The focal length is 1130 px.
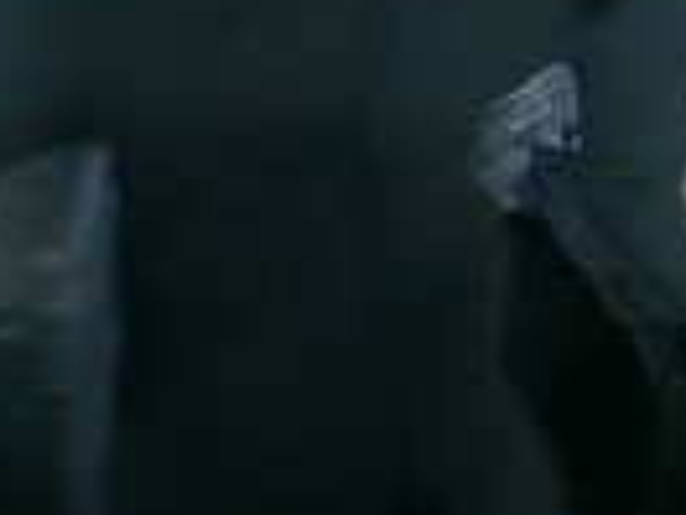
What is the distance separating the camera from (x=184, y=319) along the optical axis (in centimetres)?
12.4

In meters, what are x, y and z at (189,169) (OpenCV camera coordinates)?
(-0.017, -0.010, 0.126)

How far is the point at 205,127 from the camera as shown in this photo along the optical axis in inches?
4.95

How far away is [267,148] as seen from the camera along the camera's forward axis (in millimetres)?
126

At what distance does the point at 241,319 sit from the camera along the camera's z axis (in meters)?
0.12

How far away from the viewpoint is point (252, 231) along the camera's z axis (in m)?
0.13

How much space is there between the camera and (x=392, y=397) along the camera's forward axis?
12.8 centimetres

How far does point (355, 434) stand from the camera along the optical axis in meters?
0.13

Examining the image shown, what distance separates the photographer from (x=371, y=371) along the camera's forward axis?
12.8 centimetres

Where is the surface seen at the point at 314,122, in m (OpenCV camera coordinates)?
(-0.004, -0.015, 0.127)

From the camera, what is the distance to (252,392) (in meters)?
0.12
